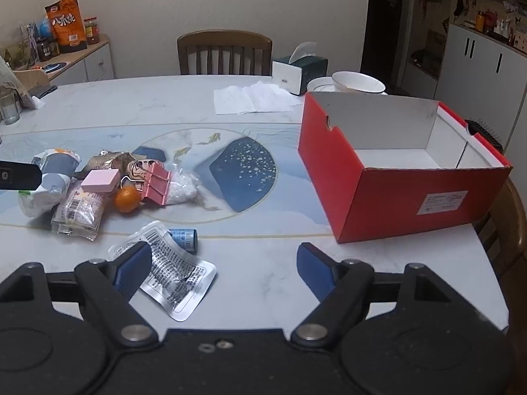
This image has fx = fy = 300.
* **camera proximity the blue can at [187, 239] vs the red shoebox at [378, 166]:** blue can
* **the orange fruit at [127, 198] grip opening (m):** 0.036
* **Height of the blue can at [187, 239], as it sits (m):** 0.026
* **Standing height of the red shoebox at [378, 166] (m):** 0.111
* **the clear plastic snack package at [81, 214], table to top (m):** 0.043
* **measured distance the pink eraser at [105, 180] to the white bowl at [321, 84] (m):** 0.515
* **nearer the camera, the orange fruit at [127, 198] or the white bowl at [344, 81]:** orange fruit
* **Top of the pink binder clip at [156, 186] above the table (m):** 0.041
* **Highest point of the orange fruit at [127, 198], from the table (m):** 0.033
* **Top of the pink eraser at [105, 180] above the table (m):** 0.051
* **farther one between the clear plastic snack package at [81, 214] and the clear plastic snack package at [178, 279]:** clear plastic snack package at [81, 214]
